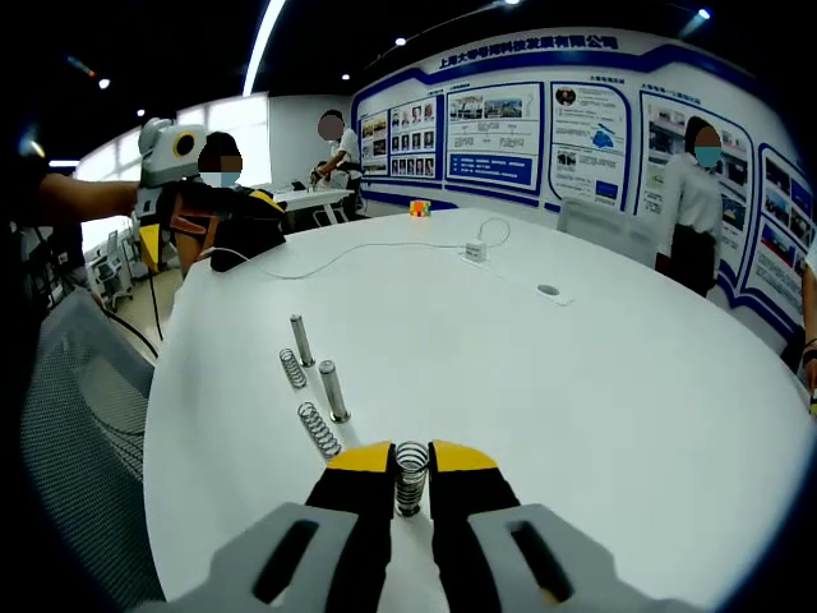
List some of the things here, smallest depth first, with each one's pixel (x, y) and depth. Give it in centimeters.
1. silver metal pin: [327, 368], 17.6 cm
2. silver metal pin: [296, 321], 23.1 cm
3. white power adapter: [475, 250], 50.5 cm
4. white office chair: [627, 235], 71.5 cm
5. colorful puzzle cube: [418, 208], 92.5 cm
6. white table: [326, 198], 201.9 cm

